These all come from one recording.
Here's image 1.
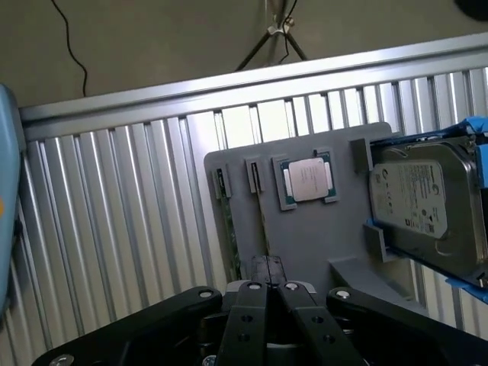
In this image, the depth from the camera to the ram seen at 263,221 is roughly 327 mm.
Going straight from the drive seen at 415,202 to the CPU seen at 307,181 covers 105 mm.
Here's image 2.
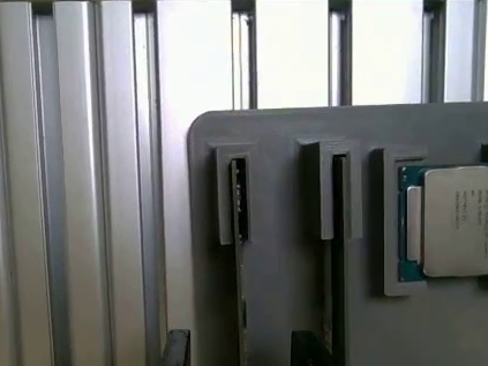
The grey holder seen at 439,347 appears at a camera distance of 194 mm.
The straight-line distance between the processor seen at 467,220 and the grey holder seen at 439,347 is 57 mm.
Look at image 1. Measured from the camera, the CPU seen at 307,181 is 316 mm away.
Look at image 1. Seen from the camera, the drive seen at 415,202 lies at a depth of 242 mm.
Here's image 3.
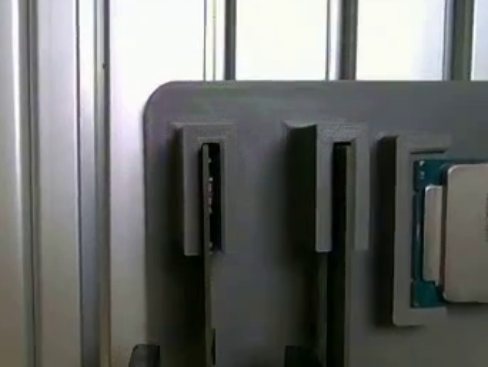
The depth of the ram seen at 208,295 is 153 mm.
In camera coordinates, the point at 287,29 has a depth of 187 mm.
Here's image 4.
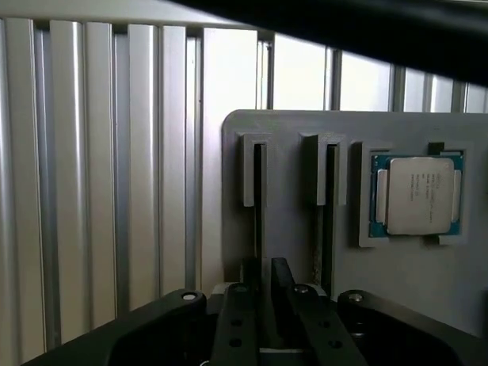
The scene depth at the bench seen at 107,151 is 175 mm.
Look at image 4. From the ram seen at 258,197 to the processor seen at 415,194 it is 87 mm.
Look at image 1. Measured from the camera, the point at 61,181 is 339 mm away.
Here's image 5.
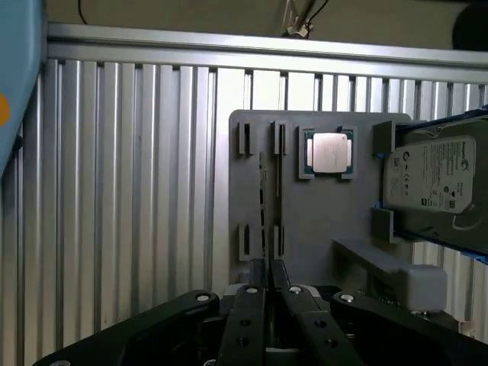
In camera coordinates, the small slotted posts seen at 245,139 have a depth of 318 mm.
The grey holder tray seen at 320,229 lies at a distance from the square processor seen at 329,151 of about 87 mm.
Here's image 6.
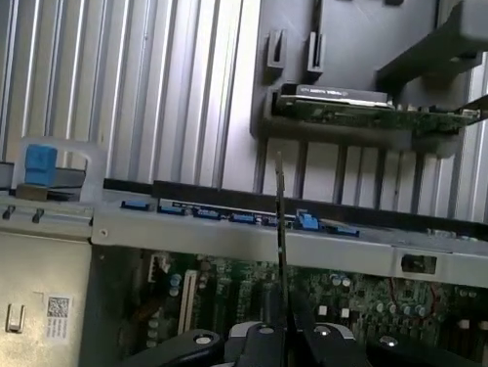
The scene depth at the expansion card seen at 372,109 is 298 mm.
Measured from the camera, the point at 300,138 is 371 mm away.
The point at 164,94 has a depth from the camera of 369 mm.
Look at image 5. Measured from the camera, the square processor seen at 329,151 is 319 mm away.
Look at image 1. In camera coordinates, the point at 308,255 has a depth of 334 mm.
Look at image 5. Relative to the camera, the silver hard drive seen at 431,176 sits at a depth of 260 mm.
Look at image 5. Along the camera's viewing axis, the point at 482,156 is 212 mm out.
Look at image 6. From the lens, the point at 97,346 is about 234 mm away.
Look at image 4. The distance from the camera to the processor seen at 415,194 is 168 mm.
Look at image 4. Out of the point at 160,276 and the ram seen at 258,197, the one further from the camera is the point at 160,276.
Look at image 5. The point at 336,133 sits 319 mm from the camera.
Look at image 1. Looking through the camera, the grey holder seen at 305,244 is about 334 mm away.
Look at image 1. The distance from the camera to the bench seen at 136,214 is 342 mm.
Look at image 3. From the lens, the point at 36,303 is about 174 mm away.
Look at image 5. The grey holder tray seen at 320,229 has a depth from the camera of 335 mm.
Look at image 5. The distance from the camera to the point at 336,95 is 341 mm.
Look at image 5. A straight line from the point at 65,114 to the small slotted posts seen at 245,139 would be 194 mm long.
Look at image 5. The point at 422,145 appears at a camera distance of 269 mm.
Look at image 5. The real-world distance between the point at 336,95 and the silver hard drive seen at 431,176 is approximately 138 mm.
